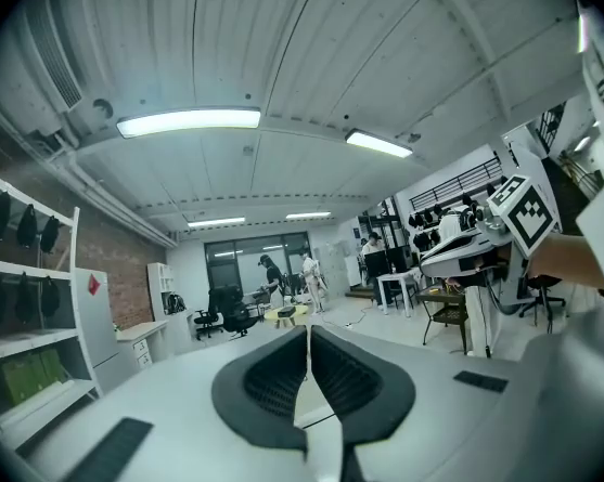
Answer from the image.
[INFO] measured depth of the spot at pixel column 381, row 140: 6 feet
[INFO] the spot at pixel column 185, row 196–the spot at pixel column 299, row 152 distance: 7 feet
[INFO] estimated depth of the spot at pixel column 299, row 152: 8 feet
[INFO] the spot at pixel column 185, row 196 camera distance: 9 feet
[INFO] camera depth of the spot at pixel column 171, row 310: 10 feet
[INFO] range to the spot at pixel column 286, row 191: 11 feet
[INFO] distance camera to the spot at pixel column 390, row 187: 14 feet
